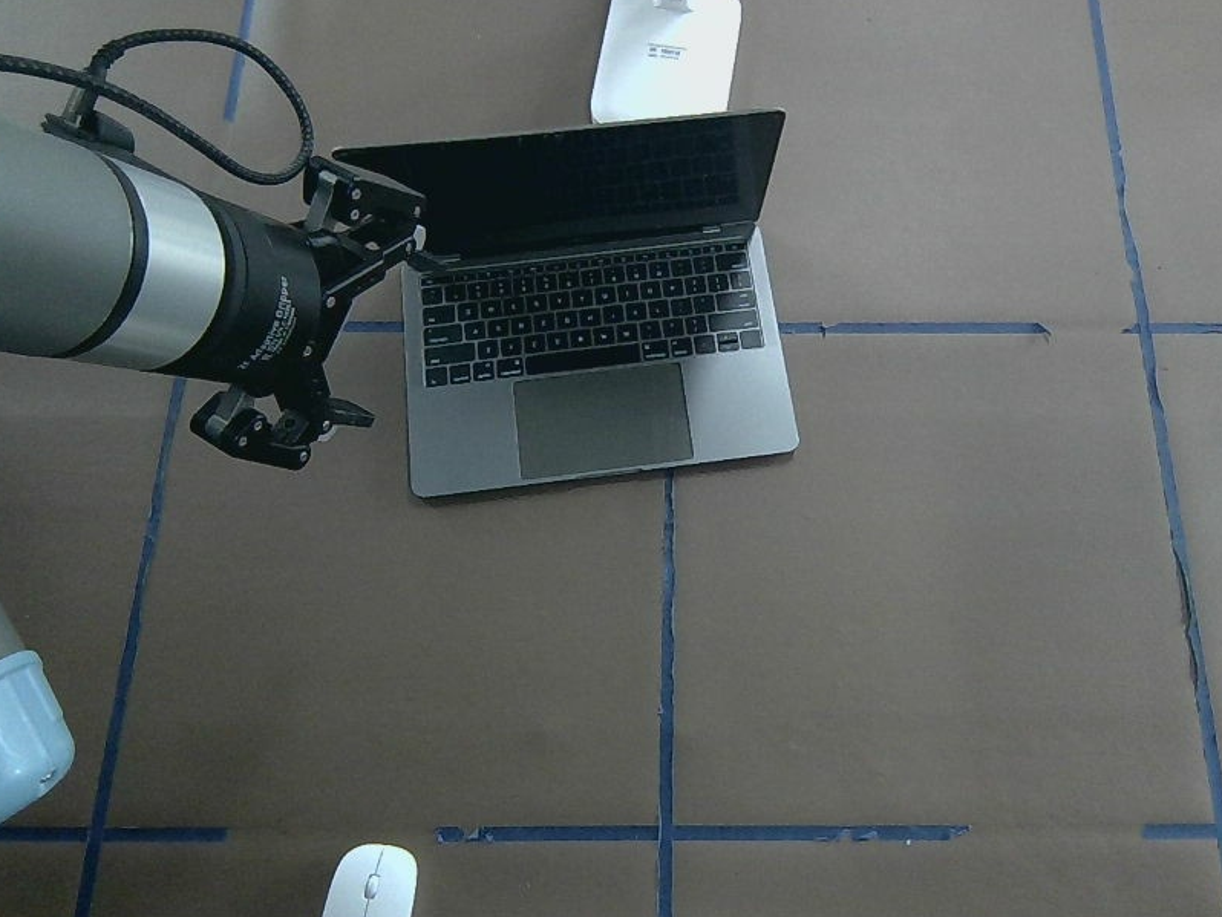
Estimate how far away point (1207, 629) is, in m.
0.814
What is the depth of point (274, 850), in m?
0.750
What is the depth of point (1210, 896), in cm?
74.2
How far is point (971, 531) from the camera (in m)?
0.834
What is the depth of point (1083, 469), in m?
0.858
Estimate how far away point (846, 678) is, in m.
0.796
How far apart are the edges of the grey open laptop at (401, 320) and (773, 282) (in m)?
0.312
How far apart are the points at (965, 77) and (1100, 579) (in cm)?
47.8
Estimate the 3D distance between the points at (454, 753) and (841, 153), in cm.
60.8
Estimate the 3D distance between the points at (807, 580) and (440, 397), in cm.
32.8
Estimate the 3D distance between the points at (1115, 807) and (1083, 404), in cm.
31.5
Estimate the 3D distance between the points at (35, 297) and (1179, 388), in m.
0.818
